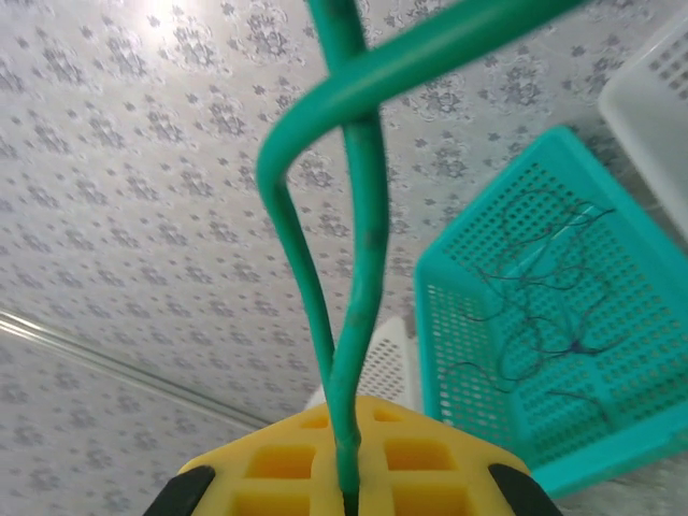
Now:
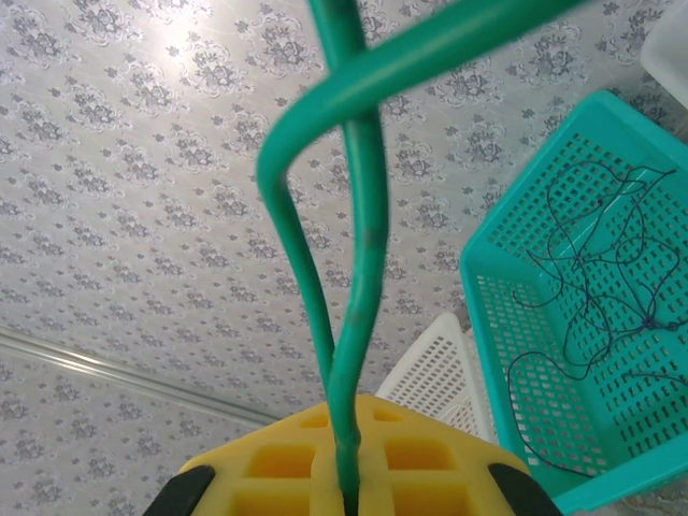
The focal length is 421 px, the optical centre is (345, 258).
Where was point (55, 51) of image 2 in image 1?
out of view
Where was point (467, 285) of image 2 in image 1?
[418, 293]
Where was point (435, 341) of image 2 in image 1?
[382, 343]
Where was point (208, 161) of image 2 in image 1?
[177, 138]
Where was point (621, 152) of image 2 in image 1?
[572, 186]
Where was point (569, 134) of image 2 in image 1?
[528, 162]
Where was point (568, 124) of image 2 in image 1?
[529, 152]
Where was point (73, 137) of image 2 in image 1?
[37, 92]
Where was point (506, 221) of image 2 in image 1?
[462, 237]
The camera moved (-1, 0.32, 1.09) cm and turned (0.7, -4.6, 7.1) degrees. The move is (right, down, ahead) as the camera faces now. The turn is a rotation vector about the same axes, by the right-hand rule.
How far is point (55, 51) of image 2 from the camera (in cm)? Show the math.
Match in image 1: out of view, so can't triangulate
Depth ≈ 47.7 cm
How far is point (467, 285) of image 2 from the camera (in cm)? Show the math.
Match in image 1: (418, 293)
Lens distortion: small
Corrected for the turn = (418, 293) rotated by (-0.7, 4.6, -7.1) degrees = (458, 287)
Disparity in x = 458 − 467 = -9 px, too small to triangulate
Depth ≈ 53.6 cm
